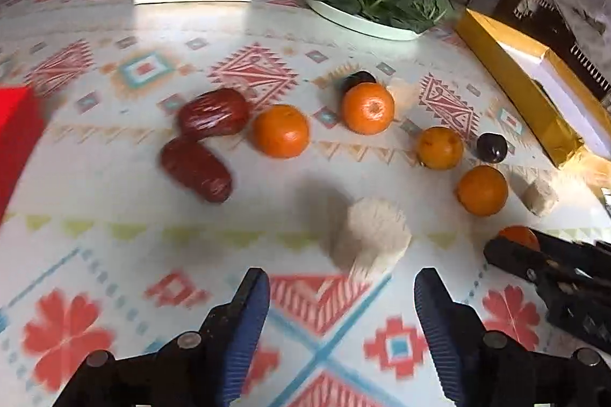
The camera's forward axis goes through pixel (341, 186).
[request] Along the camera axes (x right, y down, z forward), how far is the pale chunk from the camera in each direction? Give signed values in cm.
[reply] (1.4, 2.3, 14.8)
